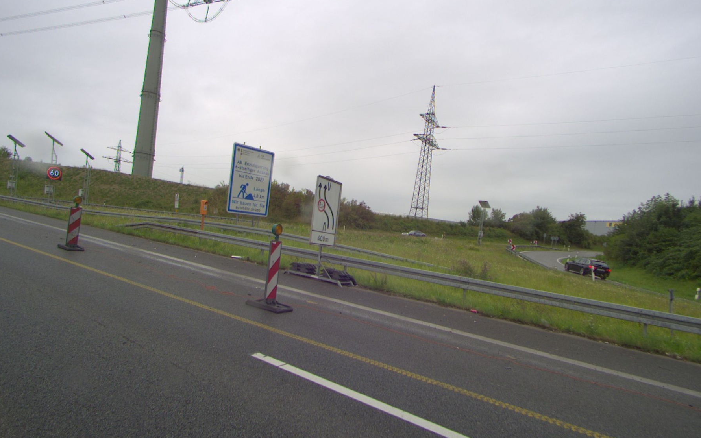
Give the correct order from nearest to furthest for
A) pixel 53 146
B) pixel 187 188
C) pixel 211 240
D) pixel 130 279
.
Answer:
pixel 130 279, pixel 211 240, pixel 53 146, pixel 187 188

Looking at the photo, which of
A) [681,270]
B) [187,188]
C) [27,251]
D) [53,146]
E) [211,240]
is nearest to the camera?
[27,251]

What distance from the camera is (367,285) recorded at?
11464 millimetres

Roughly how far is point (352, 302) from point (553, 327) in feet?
15.3

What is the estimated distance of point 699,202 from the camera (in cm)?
4319

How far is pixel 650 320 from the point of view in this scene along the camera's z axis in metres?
8.26

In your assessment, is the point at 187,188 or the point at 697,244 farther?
the point at 187,188

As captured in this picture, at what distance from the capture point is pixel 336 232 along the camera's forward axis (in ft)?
40.8

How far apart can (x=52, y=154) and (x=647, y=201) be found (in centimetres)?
6393

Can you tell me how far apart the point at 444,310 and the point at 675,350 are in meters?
4.60

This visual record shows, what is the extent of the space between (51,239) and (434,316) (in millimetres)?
12676

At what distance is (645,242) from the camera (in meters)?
38.0

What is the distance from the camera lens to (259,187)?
1005 inches

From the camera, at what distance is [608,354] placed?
6875 millimetres

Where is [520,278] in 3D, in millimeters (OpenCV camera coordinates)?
(7350, 2455, 16681)

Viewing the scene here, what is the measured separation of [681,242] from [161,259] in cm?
4141

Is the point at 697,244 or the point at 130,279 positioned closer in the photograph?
the point at 130,279

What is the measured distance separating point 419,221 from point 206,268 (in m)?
67.6

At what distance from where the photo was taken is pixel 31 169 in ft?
224

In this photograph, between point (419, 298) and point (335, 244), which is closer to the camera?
point (419, 298)

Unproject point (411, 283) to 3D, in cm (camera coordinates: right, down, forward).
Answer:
(211, 216, 1340)

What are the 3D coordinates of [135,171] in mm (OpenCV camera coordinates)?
(-43032, -9039, 78344)

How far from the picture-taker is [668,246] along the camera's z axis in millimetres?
35934
